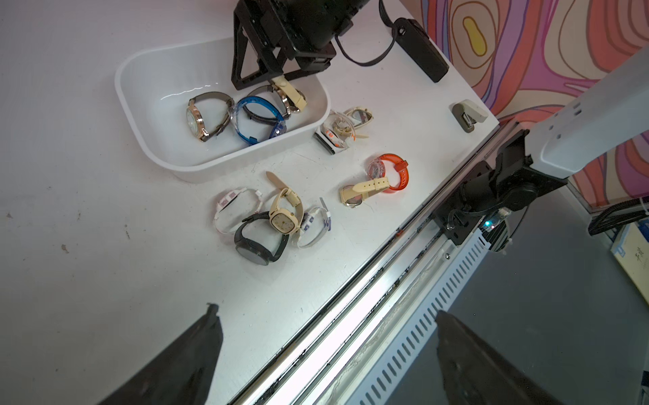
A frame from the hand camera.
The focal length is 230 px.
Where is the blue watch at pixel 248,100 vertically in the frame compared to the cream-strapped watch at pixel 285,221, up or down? Up
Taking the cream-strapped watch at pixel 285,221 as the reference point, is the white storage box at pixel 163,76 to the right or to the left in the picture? Left
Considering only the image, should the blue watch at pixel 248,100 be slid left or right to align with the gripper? Right
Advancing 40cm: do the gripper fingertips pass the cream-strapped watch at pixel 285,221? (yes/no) Yes
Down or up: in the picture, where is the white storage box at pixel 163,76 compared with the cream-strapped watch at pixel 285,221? Up
